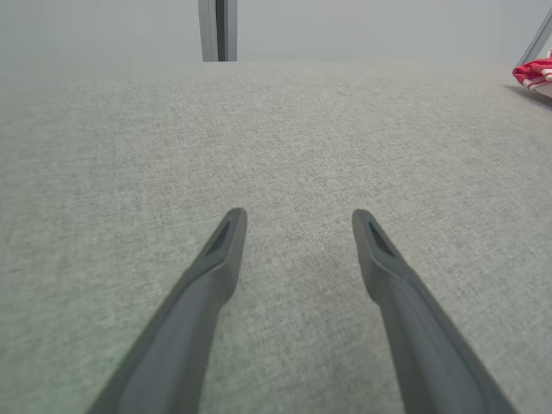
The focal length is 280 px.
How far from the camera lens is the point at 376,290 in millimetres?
78

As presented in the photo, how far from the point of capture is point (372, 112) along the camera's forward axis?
0.221 meters

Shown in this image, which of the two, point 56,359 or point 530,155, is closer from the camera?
point 56,359

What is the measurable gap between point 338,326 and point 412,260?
4.8 cm

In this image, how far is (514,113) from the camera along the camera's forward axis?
25.8 centimetres

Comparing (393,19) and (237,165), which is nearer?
(237,165)

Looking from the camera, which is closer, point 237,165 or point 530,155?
point 237,165

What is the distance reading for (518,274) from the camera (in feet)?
0.406

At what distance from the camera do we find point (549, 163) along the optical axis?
0.650 feet

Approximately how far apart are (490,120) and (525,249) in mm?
160

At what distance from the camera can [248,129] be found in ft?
0.621

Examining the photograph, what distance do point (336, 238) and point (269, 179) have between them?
0.163 ft

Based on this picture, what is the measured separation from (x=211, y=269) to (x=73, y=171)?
0.381ft

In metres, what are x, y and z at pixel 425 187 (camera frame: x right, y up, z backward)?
(0.090, 0.011, -0.160)

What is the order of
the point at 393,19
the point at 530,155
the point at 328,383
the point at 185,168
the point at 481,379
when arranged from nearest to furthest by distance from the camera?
the point at 481,379 < the point at 328,383 < the point at 185,168 < the point at 530,155 < the point at 393,19

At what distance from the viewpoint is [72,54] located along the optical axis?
0.482 m

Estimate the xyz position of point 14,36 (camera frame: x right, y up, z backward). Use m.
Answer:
(-0.397, 0.258, -0.438)

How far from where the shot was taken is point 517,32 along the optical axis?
30.41 inches

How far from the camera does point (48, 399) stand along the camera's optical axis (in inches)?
3.36

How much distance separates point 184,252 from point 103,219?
4.1 centimetres

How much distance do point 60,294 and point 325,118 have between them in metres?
0.179

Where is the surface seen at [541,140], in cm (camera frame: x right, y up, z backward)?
(24.3, 6.1, -22.5)

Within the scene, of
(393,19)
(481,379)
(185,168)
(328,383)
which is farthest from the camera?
(393,19)
